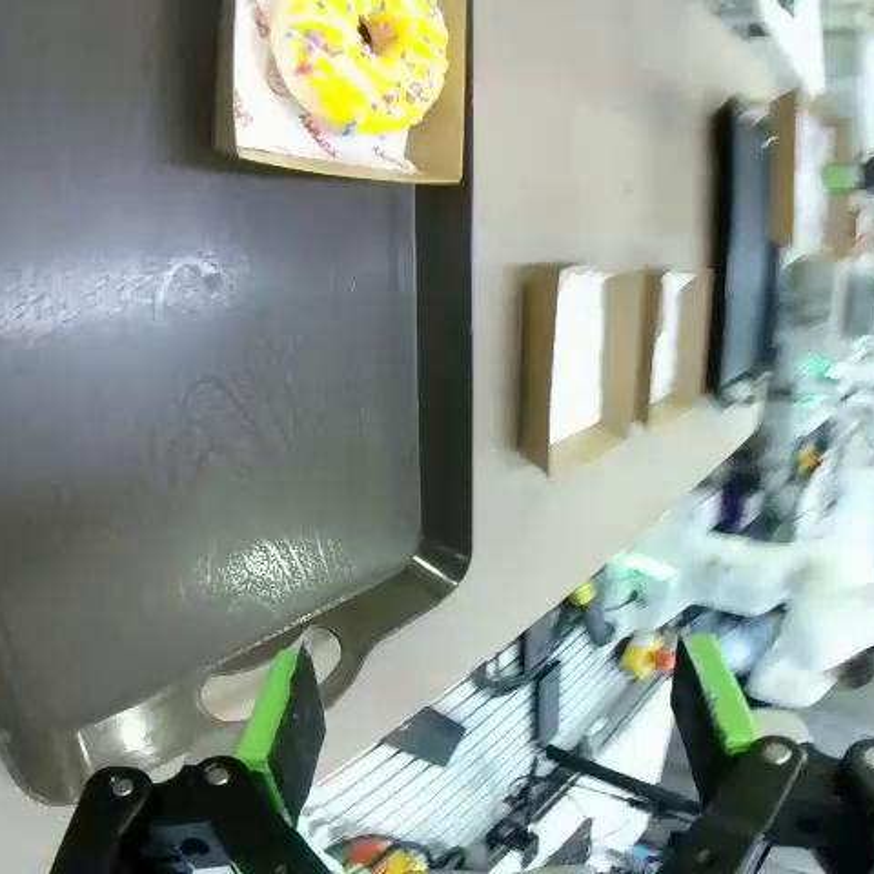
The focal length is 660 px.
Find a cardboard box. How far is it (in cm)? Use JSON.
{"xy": [689, 328], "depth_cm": 69.6}
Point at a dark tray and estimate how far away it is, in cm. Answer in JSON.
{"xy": [190, 368], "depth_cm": 25.3}
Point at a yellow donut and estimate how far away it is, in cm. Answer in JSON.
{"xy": [361, 62], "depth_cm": 24.0}
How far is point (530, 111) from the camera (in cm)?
40.4
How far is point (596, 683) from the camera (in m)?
1.093
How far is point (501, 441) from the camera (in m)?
0.451
